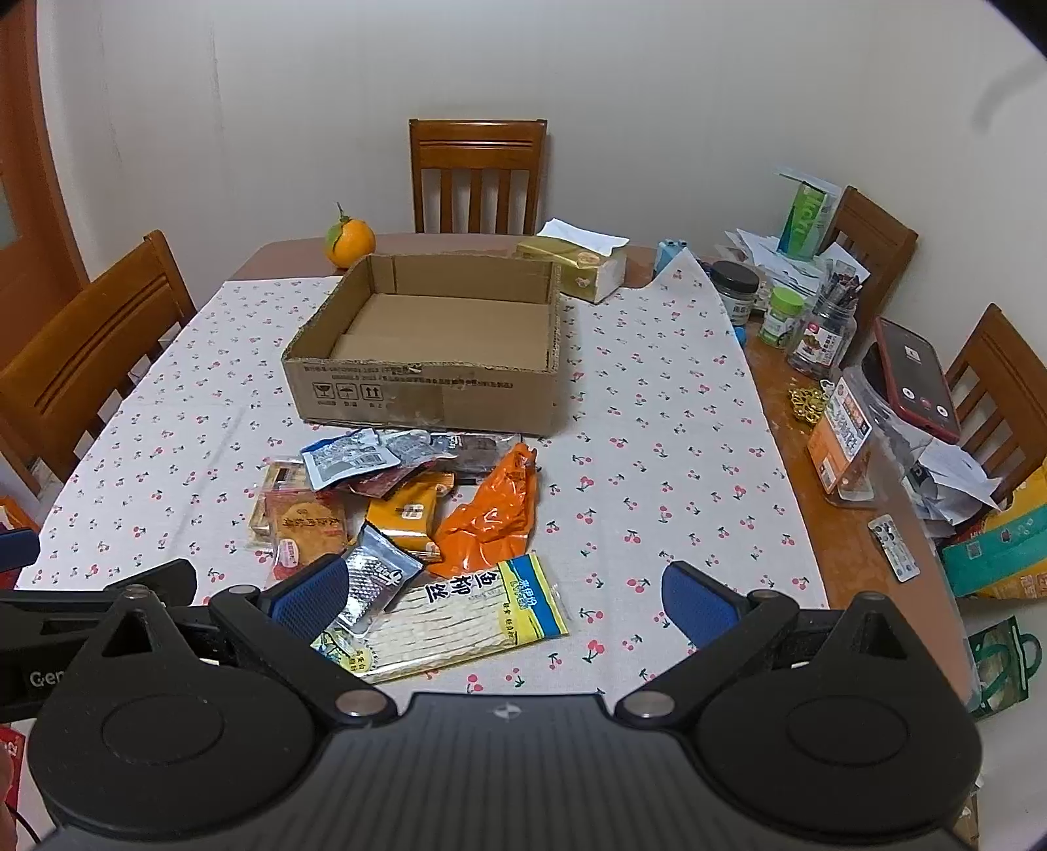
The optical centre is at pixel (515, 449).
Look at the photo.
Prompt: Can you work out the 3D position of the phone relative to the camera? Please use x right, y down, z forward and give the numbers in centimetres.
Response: (34.7, -5.8, 30.6)

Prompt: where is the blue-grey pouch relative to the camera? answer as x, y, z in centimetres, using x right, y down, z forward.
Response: (-13.0, 0.9, 38.4)

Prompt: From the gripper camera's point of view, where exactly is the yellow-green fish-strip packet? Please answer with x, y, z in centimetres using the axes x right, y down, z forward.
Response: (-2.9, 11.7, 32.0)

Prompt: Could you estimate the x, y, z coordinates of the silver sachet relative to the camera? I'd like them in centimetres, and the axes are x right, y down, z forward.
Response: (-9.3, 9.0, 32.6)

